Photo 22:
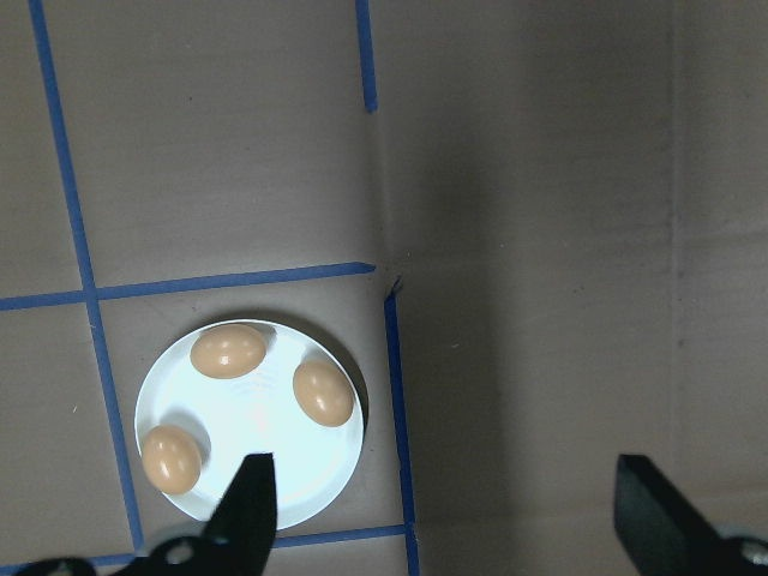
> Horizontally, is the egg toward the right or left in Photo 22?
left
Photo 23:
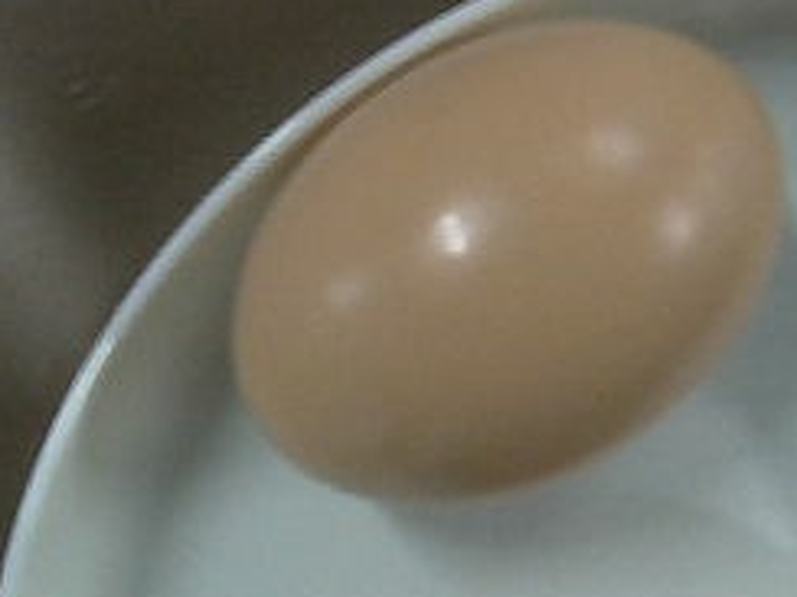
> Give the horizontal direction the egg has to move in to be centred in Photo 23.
left
